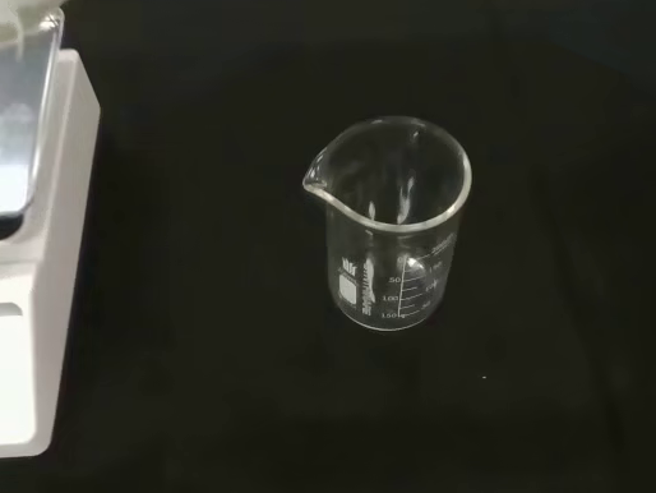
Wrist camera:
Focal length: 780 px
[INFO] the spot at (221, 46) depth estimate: 54.5 cm
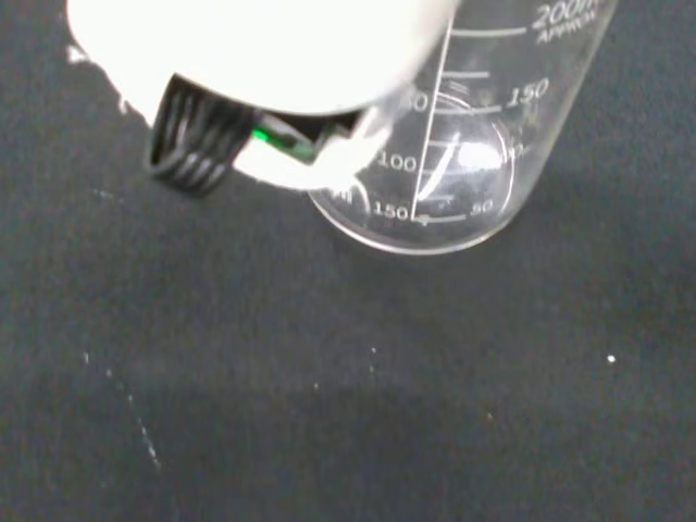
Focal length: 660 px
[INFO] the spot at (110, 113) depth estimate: 18.4 cm
